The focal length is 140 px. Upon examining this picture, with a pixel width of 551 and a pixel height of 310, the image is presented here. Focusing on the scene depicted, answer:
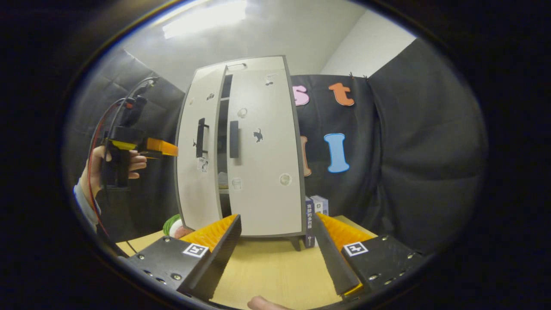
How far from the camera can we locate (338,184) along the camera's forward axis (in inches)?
37.48

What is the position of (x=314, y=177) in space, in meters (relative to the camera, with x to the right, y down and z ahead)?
(0.280, 0.160, 0.975)

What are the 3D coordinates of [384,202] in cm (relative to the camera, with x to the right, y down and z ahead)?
(92.9, 42.7, 86.2)

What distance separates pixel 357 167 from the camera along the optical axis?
92.3 centimetres

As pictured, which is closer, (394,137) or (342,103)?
(394,137)

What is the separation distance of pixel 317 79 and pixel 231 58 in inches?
61.50

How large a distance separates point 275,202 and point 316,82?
1135 millimetres

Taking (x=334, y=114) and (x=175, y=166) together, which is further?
(x=334, y=114)

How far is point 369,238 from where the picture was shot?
0.246 feet

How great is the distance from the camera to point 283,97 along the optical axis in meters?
0.522

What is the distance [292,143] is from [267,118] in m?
0.146

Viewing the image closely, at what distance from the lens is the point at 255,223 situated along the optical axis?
0.457 meters

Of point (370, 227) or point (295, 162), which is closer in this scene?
point (295, 162)

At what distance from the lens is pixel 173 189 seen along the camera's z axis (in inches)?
39.41

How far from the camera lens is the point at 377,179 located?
3.024 feet

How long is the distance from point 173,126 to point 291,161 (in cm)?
132.7

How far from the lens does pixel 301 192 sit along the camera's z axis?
47.9cm
